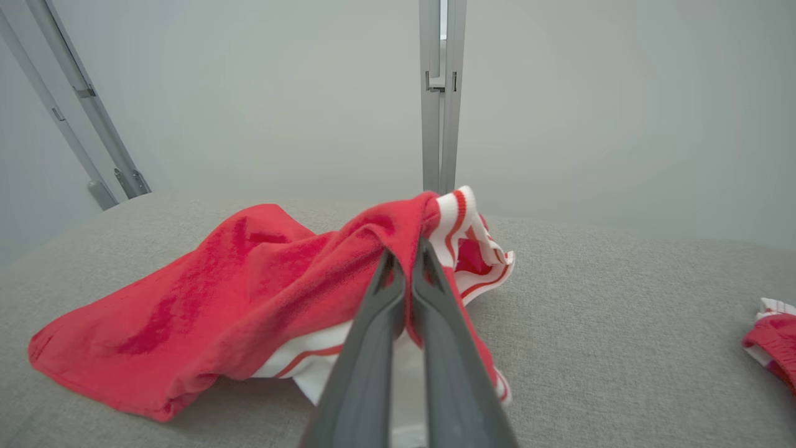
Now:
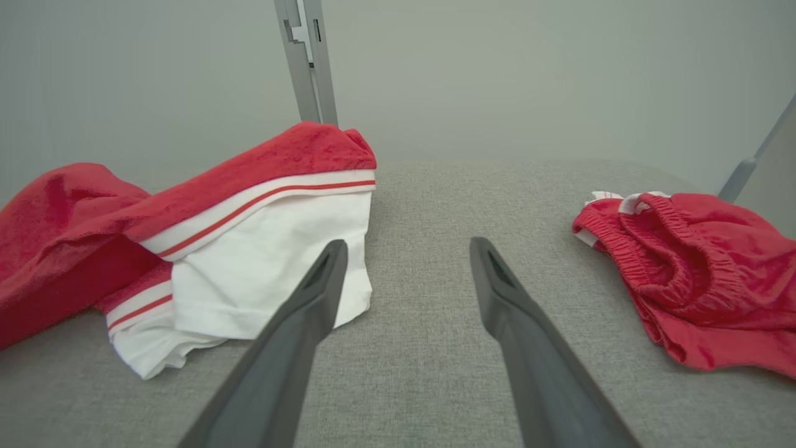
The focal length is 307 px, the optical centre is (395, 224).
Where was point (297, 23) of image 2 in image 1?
[436, 74]
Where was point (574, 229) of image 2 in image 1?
[745, 343]
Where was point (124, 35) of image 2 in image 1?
[285, 74]
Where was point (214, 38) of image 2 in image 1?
[360, 83]
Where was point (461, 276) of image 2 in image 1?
[624, 377]
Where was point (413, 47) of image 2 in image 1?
[546, 101]
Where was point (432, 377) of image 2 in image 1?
out of view
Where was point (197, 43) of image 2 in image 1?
[344, 86]
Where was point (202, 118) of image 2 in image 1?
[334, 148]
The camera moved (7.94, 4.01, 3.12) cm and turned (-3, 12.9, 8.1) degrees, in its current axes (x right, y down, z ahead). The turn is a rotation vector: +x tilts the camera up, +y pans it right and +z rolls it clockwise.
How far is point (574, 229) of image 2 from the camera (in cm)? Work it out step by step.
Same point in image 1: (745, 343)
Lens distortion: too large to triangulate
Depth ≈ 24.9 cm
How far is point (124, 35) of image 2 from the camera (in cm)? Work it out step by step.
Same point in image 1: (285, 74)
Lens distortion: too large to triangulate
Depth ≈ 54.1 cm
